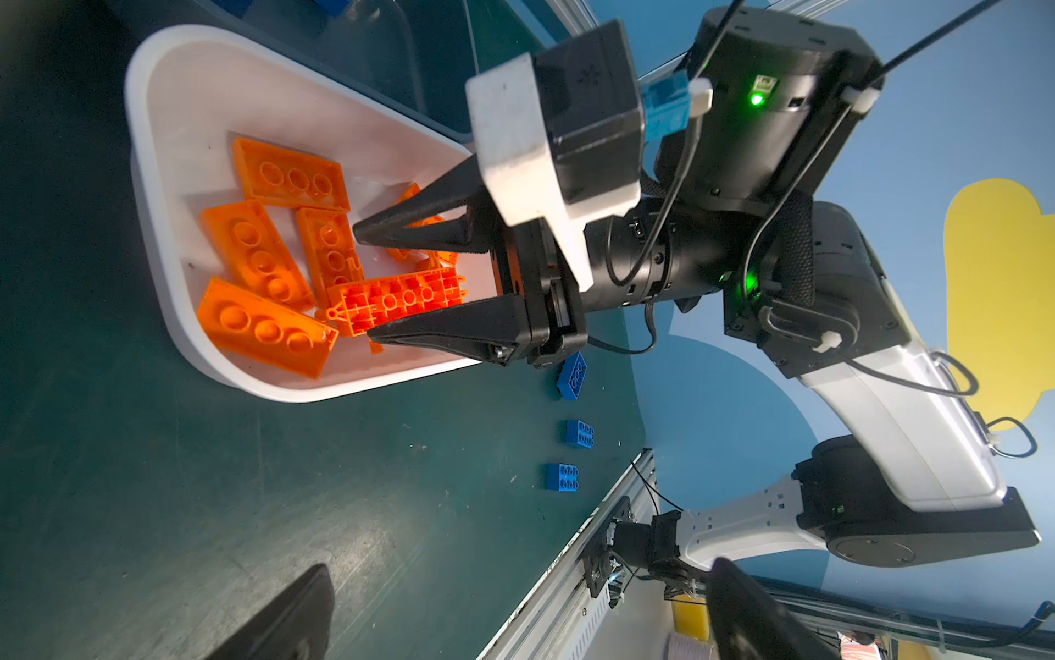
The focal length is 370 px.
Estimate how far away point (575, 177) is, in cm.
10.7
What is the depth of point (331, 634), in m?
0.242
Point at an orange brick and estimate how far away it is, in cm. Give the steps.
Position in the image: (291, 180)
Edges: (284, 206), (298, 152)
Size in pixels = sqrt((298 - 284)^2 + (206 - 152)^2) = 56 px
Physical size ≈ 3.8 cm
Depth = focal length * physical size / size in pixels = 370 * 3.8 / 56 = 25.1 cm
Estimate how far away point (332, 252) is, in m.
0.251
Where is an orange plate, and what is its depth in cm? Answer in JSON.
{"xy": [250, 326], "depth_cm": 20.5}
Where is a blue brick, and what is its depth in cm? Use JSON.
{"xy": [562, 475], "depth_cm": 48.1}
